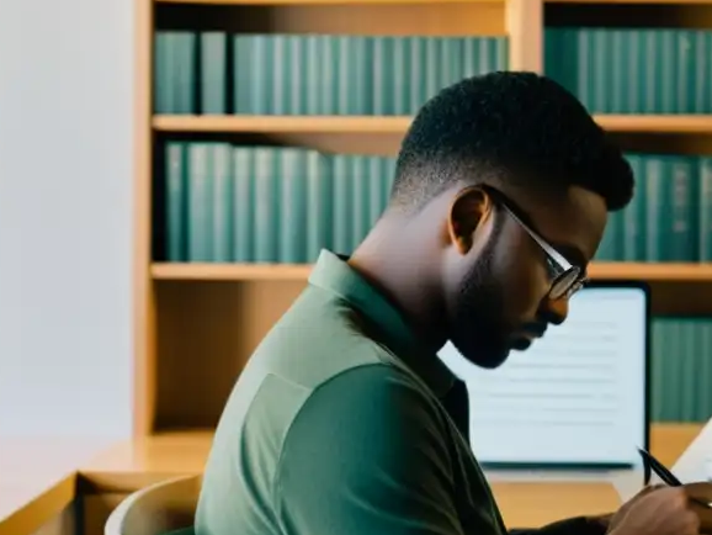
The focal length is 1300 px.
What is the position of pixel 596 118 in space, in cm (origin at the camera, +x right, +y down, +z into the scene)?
(47, -29, 252)

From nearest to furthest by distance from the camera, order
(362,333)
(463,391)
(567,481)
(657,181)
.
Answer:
1. (362,333)
2. (463,391)
3. (567,481)
4. (657,181)

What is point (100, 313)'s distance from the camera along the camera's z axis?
9.06 ft

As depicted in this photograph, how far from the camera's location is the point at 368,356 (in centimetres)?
107

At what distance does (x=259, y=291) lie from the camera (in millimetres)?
2861

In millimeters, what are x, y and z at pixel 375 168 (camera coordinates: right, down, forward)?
(38, -198, 2590)

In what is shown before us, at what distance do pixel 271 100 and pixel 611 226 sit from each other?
2.38 feet

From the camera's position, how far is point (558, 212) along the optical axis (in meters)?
1.24

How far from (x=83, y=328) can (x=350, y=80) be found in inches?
30.2

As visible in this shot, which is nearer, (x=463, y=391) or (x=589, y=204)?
(x=589, y=204)

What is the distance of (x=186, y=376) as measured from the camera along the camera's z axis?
2870mm

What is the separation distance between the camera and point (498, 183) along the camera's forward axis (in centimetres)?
122

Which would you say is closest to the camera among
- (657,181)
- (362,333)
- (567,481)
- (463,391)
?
(362,333)

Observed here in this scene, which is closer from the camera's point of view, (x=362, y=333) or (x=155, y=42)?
(x=362, y=333)

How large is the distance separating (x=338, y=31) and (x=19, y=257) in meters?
0.82

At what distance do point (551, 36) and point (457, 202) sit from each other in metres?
1.43

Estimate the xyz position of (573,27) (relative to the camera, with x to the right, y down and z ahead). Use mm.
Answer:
(466, -515, 2750)

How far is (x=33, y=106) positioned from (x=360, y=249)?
5.34 feet

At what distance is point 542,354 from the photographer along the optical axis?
2.21 m

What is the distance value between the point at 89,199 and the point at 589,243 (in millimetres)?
1666

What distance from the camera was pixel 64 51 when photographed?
2.74 metres

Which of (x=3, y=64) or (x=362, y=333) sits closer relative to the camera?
(x=362, y=333)

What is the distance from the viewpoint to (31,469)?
7.32 ft
